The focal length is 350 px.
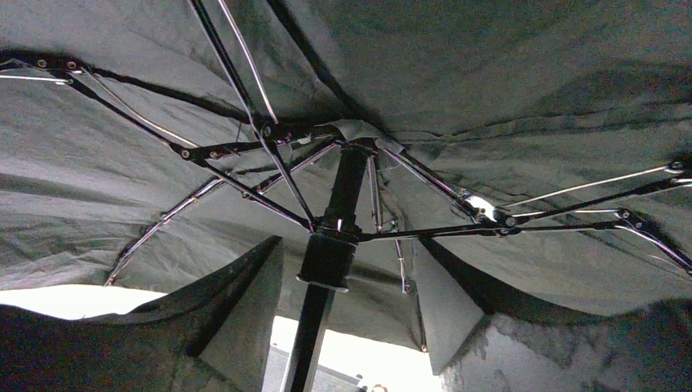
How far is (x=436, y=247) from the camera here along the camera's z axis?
0.125 metres

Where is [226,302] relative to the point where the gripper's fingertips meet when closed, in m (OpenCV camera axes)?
(-0.028, 0.006, -0.066)

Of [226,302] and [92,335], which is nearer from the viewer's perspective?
[92,335]

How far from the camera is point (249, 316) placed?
0.099m

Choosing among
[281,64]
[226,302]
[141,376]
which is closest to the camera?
[141,376]

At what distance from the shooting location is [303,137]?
7.25 inches

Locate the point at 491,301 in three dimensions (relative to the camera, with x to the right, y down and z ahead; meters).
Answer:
(0.031, 0.022, 0.077)

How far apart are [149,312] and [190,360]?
0.015m

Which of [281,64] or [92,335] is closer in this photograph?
[92,335]

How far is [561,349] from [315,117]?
164mm

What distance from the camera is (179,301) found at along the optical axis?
0.259 feet

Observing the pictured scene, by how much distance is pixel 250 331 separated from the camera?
100mm

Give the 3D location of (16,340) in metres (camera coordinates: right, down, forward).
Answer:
(-0.033, 0.014, 0.035)

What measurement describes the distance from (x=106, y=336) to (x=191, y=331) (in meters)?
0.021

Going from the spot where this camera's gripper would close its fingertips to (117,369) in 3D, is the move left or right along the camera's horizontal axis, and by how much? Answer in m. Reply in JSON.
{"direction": "left", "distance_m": 0.032}

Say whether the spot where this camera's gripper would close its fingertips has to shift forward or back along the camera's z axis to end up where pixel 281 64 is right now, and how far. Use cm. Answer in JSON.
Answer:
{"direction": "forward", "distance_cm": 2.4}

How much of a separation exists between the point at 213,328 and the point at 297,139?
125 mm

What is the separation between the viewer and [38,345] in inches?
1.47

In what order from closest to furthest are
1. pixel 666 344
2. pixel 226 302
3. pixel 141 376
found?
pixel 666 344, pixel 141 376, pixel 226 302

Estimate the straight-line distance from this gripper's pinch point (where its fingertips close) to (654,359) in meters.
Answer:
0.119

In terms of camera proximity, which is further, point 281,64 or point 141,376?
point 281,64

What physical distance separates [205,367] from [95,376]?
0.027 metres

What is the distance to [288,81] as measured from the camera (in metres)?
0.178

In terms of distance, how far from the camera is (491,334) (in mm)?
66

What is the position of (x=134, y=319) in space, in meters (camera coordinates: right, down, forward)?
(-0.038, 0.021, 0.061)

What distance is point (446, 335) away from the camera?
9.7cm
